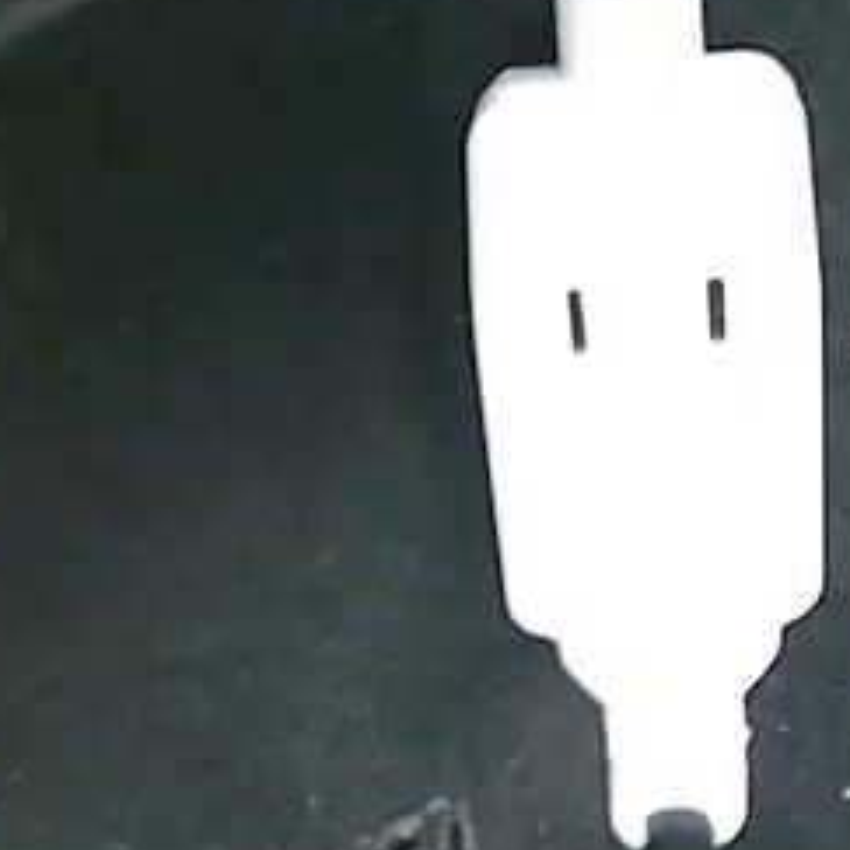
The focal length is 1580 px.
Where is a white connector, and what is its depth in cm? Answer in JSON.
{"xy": [641, 187], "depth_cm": 13.2}
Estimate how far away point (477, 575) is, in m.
0.166
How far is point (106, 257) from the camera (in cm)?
15.1
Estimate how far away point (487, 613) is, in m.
0.168
